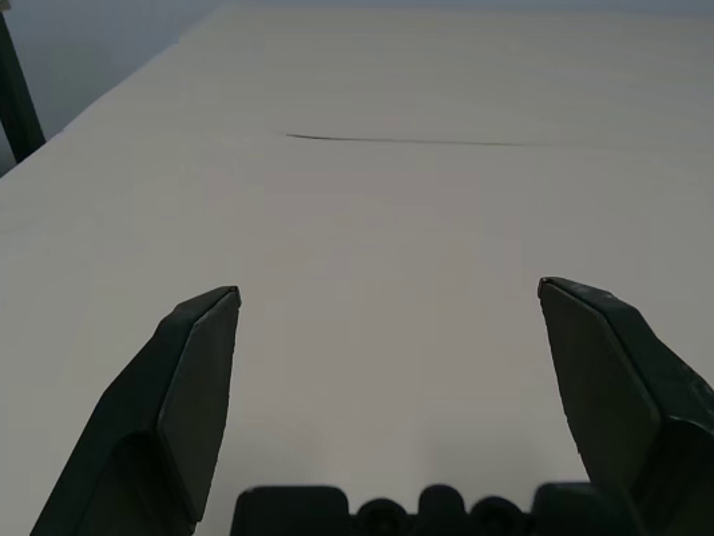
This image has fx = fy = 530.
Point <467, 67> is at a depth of 62.1 cm.
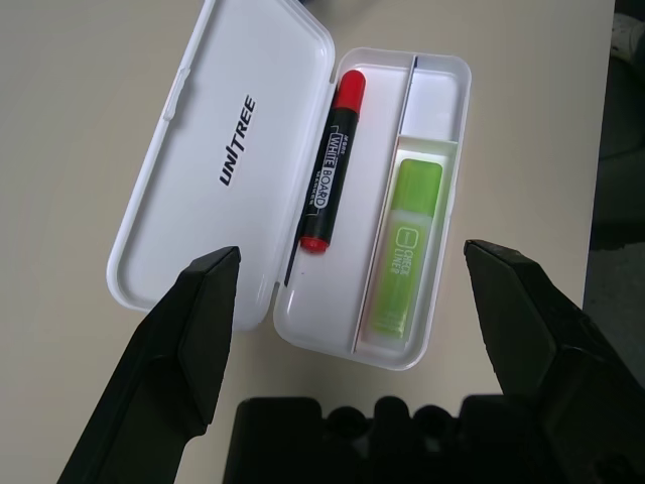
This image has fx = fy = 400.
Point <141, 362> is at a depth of 7.4 cm.
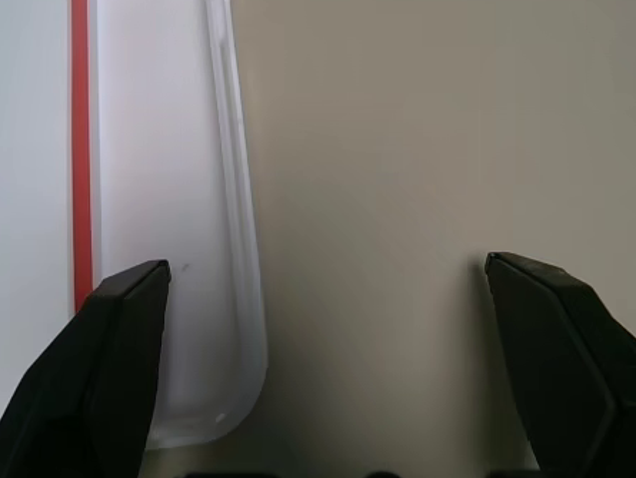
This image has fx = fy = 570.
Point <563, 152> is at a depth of 13.7 cm.
